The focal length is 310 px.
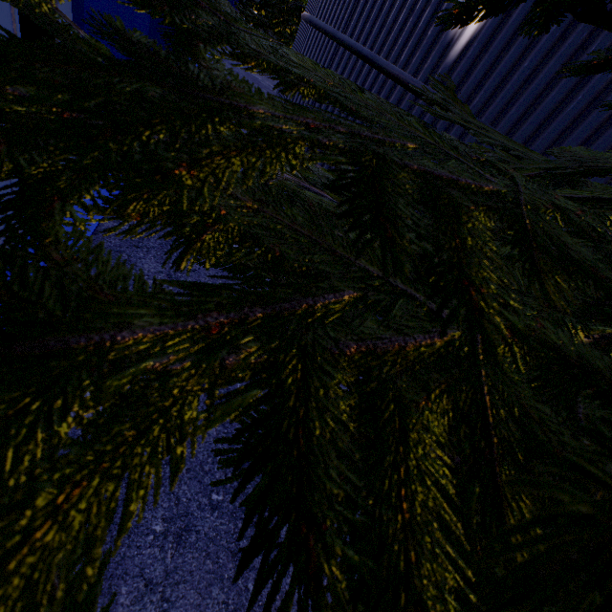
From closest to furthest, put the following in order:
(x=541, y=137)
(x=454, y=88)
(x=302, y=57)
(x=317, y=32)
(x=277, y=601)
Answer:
(x=302, y=57) < (x=277, y=601) < (x=541, y=137) < (x=454, y=88) < (x=317, y=32)

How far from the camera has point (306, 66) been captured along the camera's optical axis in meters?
0.91

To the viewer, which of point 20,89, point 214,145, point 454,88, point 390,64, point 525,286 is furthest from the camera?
point 390,64

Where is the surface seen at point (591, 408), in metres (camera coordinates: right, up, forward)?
(0.65, -0.23, 0.69)

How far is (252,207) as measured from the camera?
2.35 feet

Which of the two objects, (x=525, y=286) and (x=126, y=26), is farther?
(x=126, y=26)

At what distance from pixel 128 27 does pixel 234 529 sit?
6524mm

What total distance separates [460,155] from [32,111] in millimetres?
1020

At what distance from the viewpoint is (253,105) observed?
616 mm

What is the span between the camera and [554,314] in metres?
0.89

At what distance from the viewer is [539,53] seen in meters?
2.63

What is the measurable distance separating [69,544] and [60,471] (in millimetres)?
71

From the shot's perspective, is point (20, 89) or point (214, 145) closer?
point (214, 145)

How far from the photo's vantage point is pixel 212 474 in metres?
2.47

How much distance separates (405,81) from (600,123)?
1.91 metres

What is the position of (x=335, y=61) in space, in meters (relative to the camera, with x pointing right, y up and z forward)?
(0.42, 3.56, 4.46)

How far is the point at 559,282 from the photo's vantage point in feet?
1.92

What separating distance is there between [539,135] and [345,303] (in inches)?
129

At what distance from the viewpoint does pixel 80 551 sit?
52 centimetres

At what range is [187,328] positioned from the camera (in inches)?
19.1

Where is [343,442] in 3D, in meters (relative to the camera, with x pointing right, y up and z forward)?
(0.06, -0.21, 0.46)

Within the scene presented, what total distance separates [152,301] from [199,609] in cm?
244

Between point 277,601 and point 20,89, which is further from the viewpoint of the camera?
point 277,601
